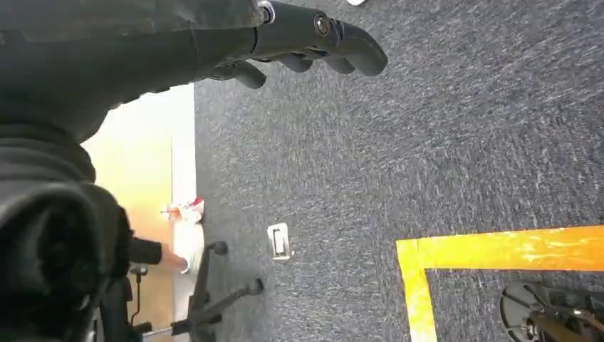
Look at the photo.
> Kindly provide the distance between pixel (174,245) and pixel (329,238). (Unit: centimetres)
126.2 centimetres
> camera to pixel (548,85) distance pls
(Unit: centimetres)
57.6 centimetres
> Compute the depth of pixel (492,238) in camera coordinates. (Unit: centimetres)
65.1 centimetres
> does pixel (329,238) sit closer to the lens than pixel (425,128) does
no
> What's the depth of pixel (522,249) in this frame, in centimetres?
61.0 centimetres
